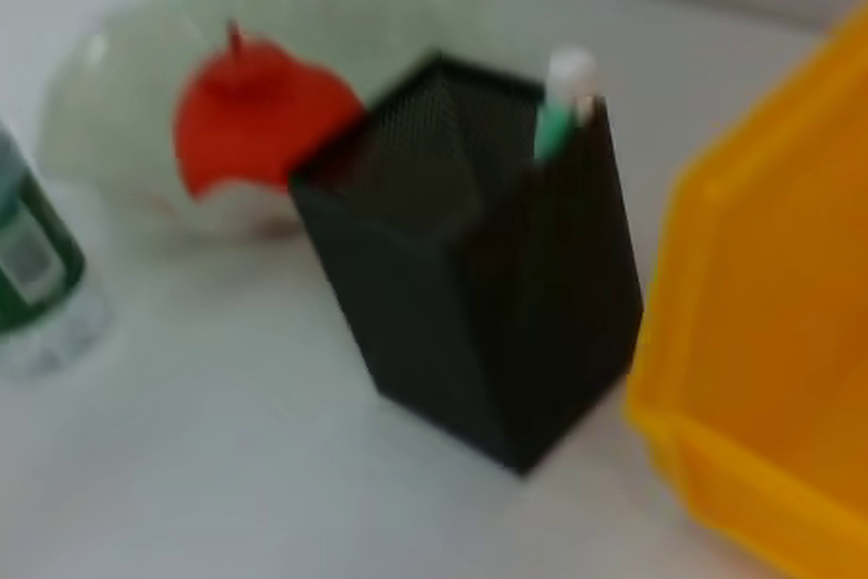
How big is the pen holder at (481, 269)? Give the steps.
Actual size ≈ 12.6 cm
Edges: (415, 74), (568, 426)
Size in the image = √((568 − 415)² + (426 − 74)²) = 384 px
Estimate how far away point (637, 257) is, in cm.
44.5
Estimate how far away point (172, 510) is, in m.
0.416
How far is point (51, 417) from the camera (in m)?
0.469
